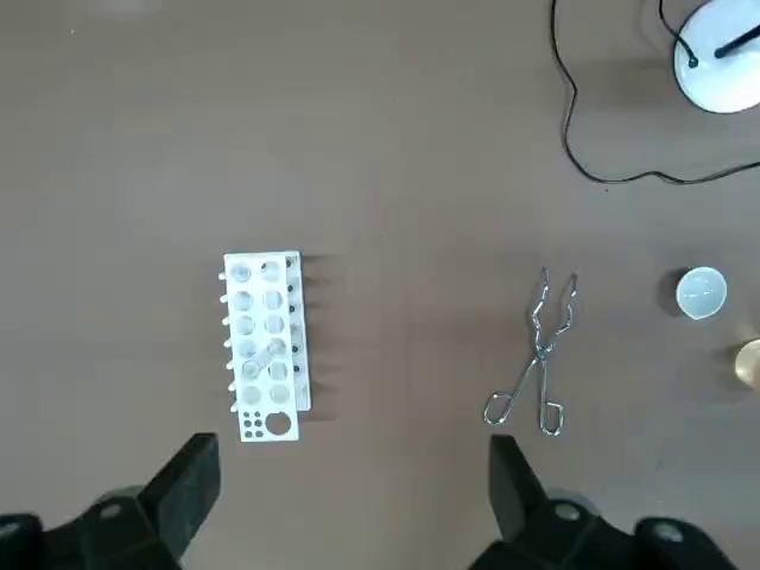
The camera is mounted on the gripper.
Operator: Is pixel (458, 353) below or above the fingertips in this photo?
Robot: above
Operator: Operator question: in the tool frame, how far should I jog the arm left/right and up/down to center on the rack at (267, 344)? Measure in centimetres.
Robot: left 13.1 centimetres / down 5.9 centimetres
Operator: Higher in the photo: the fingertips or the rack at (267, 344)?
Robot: the rack at (267, 344)
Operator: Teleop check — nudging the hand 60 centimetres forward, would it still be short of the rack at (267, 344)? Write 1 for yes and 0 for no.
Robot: 0
